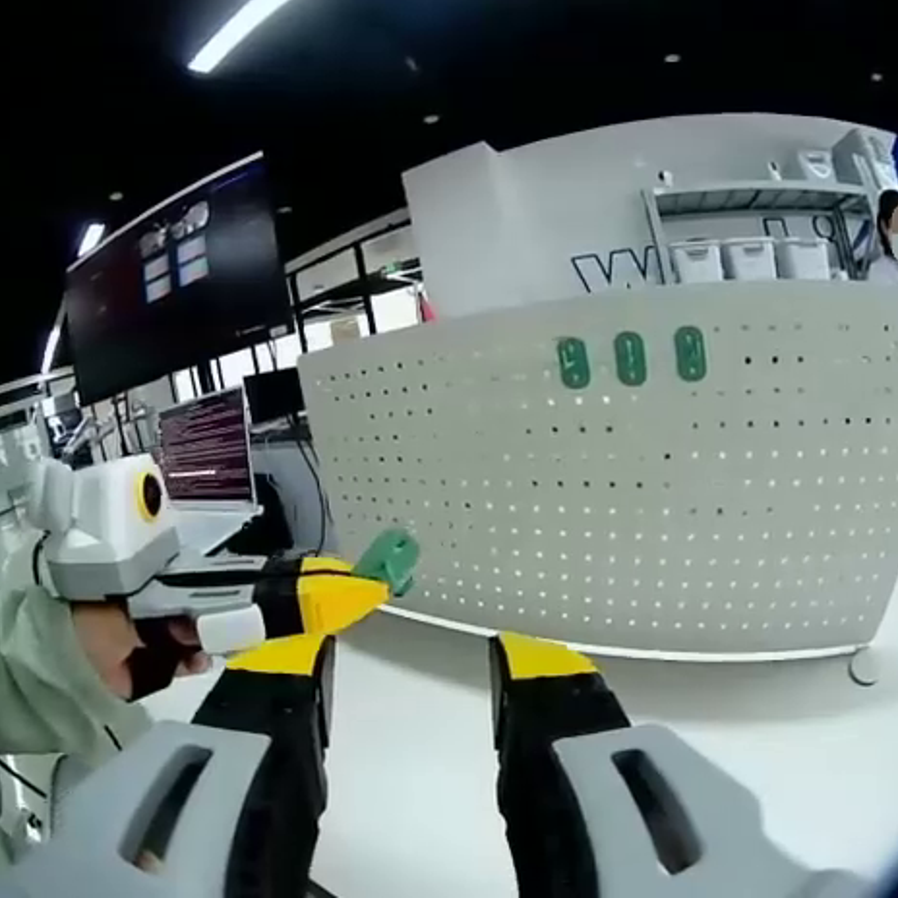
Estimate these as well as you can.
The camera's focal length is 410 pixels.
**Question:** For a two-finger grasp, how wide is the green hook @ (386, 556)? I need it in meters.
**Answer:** 0.027

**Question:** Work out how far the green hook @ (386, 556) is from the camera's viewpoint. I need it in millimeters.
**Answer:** 203

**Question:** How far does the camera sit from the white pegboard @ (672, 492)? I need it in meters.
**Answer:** 0.300

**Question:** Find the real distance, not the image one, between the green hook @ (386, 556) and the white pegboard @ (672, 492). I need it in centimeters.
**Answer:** 26.1

